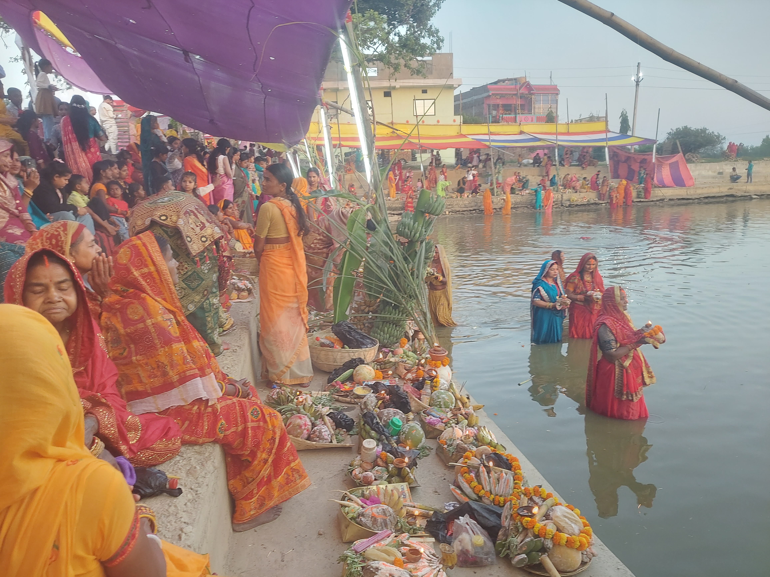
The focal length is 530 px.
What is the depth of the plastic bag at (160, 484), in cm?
177.0
